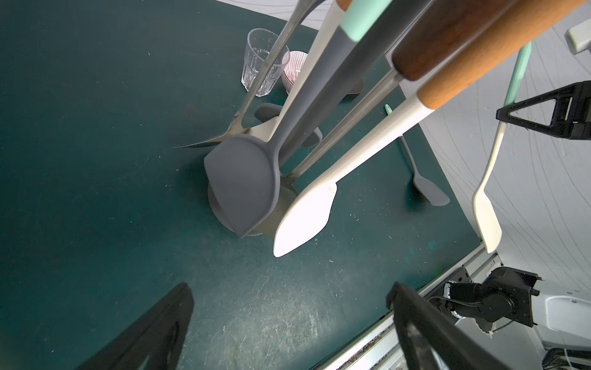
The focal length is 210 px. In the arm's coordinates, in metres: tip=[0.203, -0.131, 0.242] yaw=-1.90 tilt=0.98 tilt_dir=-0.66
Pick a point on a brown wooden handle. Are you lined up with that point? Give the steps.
Brown wooden handle: pixel (532, 16)
Going straight down, the gripper lands at: (219, 287)
Gap right in the picture ≈ 0.045 m
Gap up in the picture ≈ 0.080 m
Picture right, in the arm's axes = (cos(yaw), sin(yaw)) = (cos(-1.90), sin(-1.90)) = (-0.323, -0.946)
Picture up, in the arm's axes = (-sin(yaw), cos(yaw)) = (0.946, -0.323)
Move = gap right * picture right + gap up * picture up = 0.045 * (-0.323, -0.946) + 0.080 * (0.946, -0.323) = (0.061, -0.068) m
Target = tip + move = (0.203, -0.131) + (0.061, -0.068) = (0.264, -0.199) m
Distance to move = sqrt(0.061^2 + (-0.068)^2) = 0.091 m
Lined up (within 0.02 m)? 0.091 >= 0.02, so no
